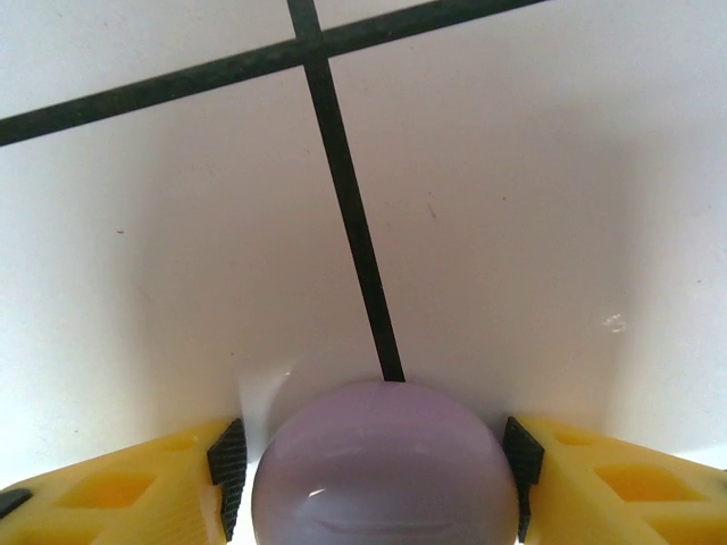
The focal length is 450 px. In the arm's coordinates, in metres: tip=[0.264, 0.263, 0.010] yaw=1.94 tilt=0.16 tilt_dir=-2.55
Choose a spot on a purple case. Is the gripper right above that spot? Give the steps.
Purple case: pixel (381, 466)
Where the gripper would land: (373, 442)
Gap right in the image ≈ 0.002 m
Gap up in the image ≈ 0.010 m (measured parallel to the ground, though from here the point appears below the landing spot)
Image right, in the arm's axes = (cos(yaw), sin(yaw)) = (cos(1.94), sin(1.94)) = (-0.361, 0.933)
Image up, in the arm's axes = (-sin(yaw), cos(yaw)) = (-0.933, -0.361)
Move = gap right * image right + gap up * image up = 0.002 * (-0.361, 0.933) + 0.010 * (-0.933, -0.361) = (-0.010, -0.002) m
Goal = tip + move = (0.264, 0.263) + (-0.010, -0.002) = (0.254, 0.261) m
Length of the move = sqrt((-0.010)^2 + (-0.002)^2) = 0.010 m
Lined up (within 0.02 m)? 0.010 < 0.02, so yes
